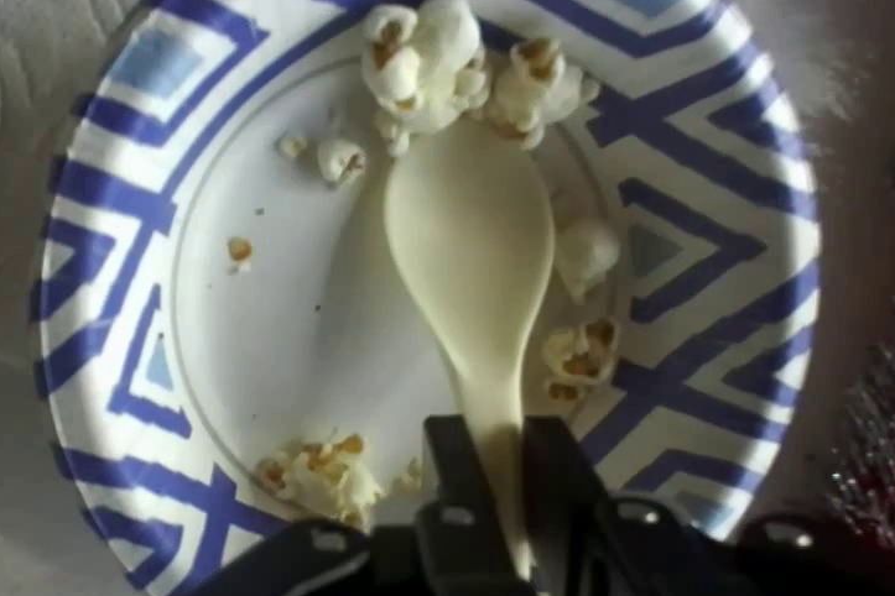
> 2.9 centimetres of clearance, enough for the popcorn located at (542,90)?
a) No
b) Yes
b
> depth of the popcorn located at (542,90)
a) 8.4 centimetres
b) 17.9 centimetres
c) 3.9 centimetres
b
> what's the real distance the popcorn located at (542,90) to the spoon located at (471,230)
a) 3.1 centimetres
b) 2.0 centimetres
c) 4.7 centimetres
a
